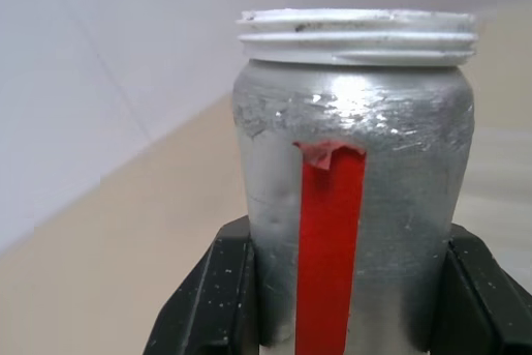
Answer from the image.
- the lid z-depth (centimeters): 5.8
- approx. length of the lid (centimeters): 3.7
